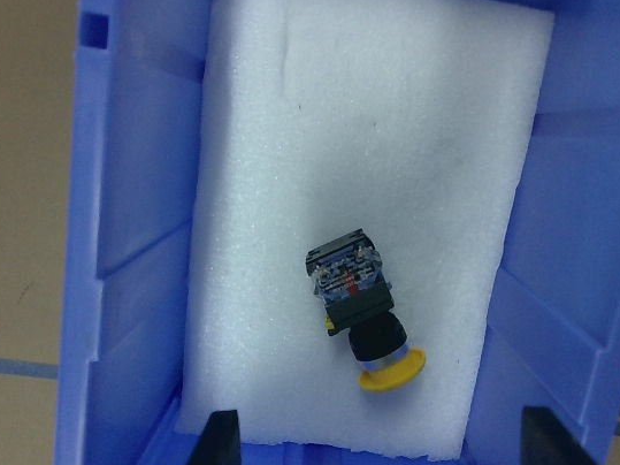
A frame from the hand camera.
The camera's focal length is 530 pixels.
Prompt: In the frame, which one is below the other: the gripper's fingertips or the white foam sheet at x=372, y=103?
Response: the gripper's fingertips

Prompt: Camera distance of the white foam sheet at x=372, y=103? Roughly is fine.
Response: 11 inches

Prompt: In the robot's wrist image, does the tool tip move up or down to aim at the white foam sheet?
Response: up

